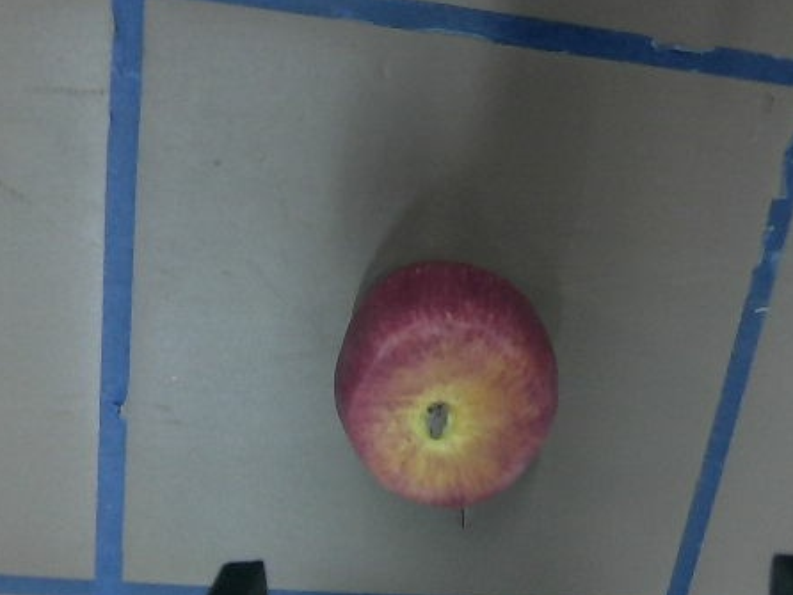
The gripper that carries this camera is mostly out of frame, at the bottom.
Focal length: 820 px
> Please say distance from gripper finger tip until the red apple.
Approx. 3.8 in
